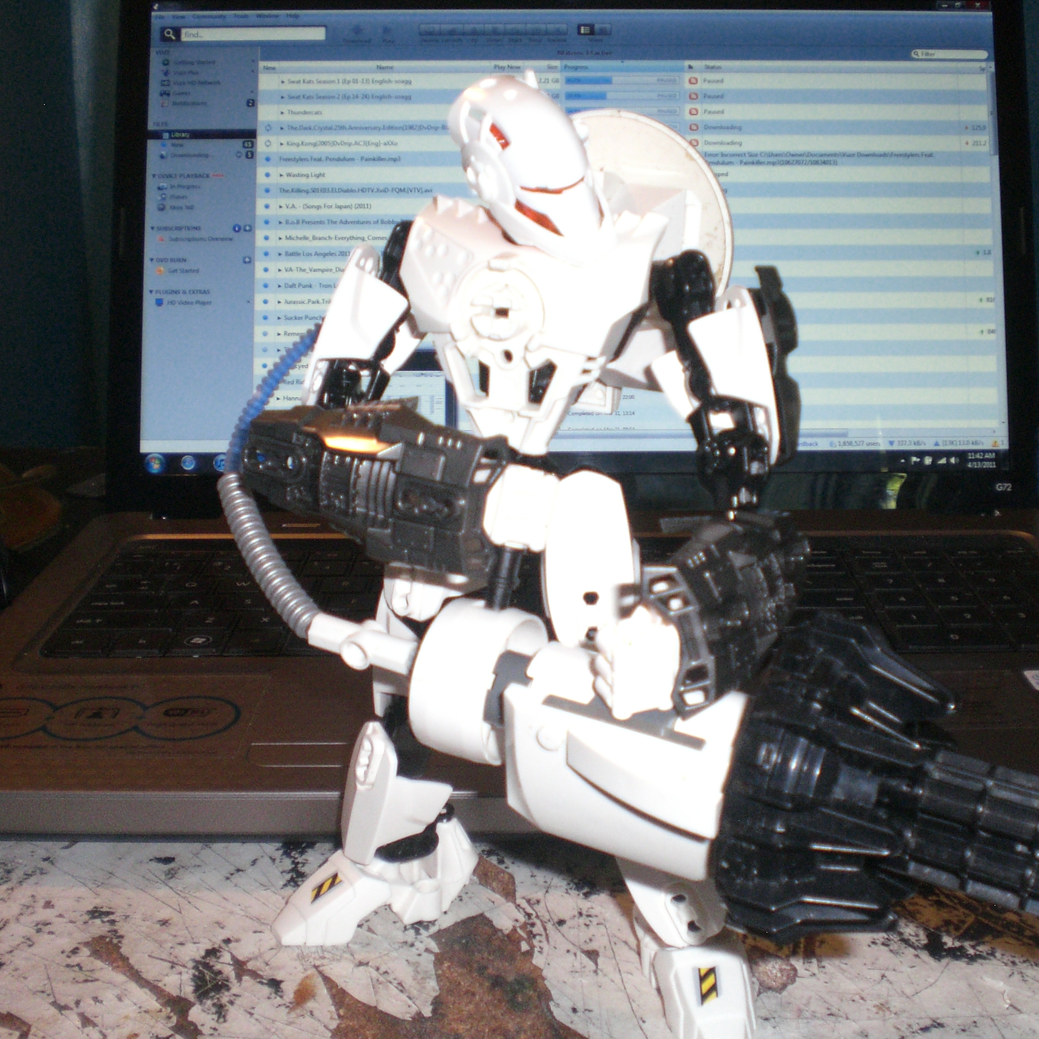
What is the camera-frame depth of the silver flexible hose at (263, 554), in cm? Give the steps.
Opposite edges: (218, 480), (308, 631)
True span across the line of sight ≈ 4.1 cm
Apparent span = √((308 - 218)² + (631 - 480)²) = 176 px
Focal length ≈ 1520 px
Distance from the camera = focal length · true span / apparent span = 1520 · 4.1 / 176 = 35.4 cm
